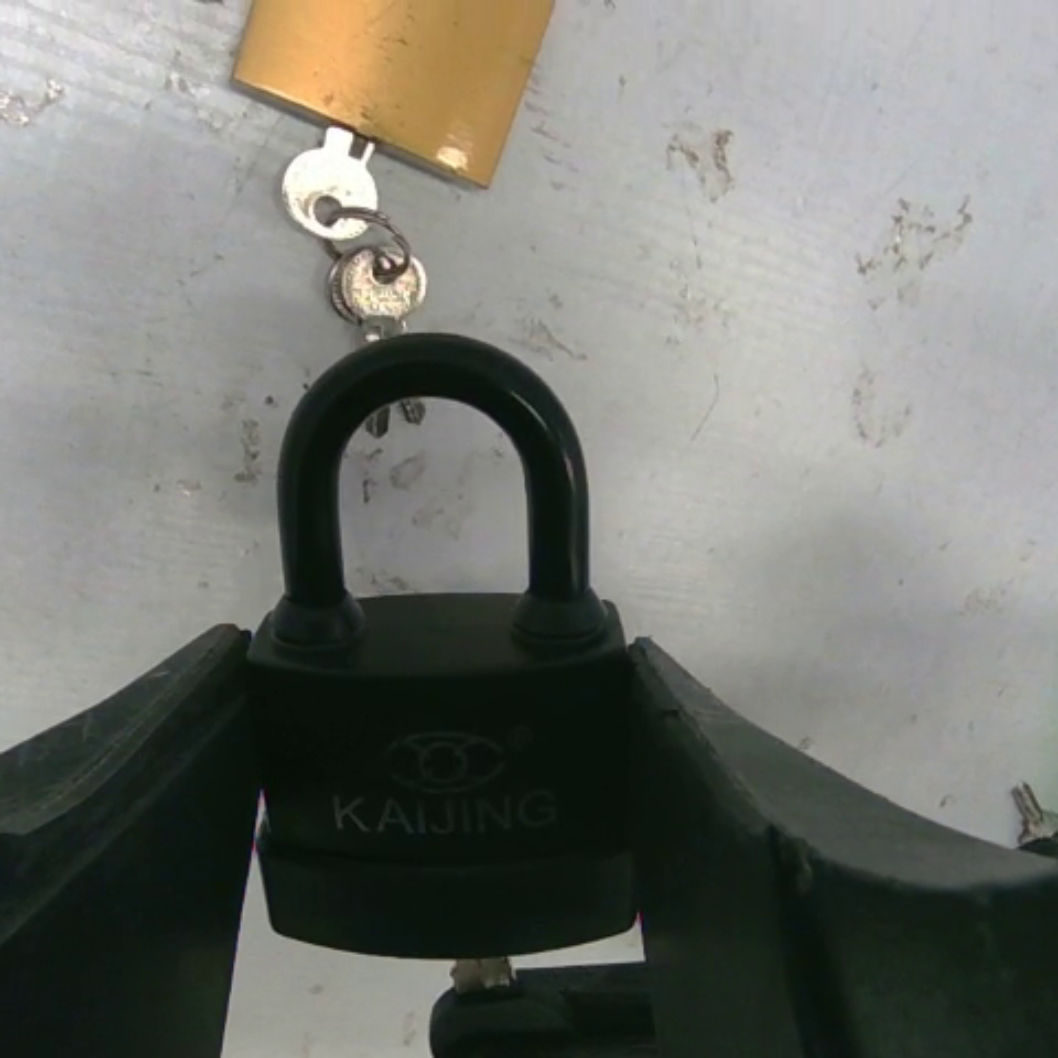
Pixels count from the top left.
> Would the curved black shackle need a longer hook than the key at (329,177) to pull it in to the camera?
no
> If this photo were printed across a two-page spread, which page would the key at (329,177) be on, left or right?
left
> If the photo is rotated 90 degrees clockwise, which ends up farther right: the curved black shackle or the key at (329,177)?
the key
